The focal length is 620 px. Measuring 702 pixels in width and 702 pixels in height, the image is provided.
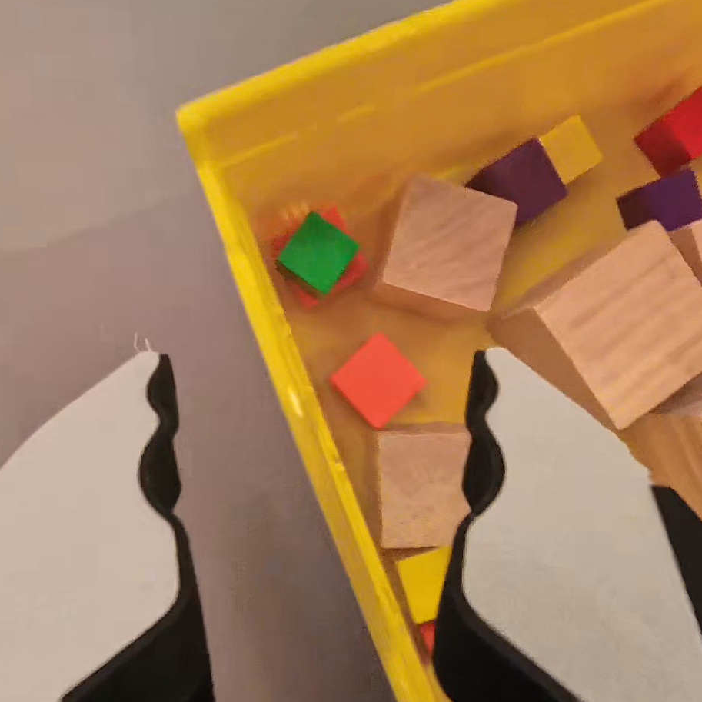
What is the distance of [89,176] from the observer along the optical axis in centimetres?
24.1

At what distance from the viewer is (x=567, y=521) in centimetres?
8.3

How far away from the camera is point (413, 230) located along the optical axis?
213 millimetres

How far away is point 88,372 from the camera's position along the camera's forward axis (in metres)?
0.237

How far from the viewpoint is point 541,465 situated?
3.65 inches

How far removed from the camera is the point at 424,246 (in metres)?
0.213

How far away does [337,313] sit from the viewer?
0.244 meters

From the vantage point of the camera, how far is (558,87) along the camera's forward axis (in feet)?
0.711
